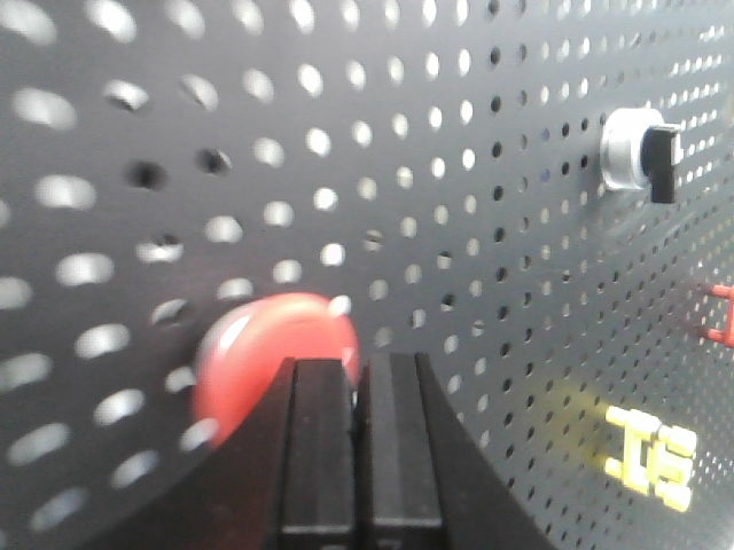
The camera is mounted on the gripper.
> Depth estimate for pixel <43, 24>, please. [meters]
Roughly 0.108 m
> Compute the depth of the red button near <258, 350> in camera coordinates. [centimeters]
Roughly 13.1 cm
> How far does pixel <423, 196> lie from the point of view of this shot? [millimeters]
Roughly 180 mm
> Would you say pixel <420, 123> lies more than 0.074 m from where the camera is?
Yes
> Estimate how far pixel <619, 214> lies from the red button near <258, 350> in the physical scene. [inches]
Roughly 8.4 in
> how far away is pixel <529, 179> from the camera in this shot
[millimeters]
Roughly 217 mm
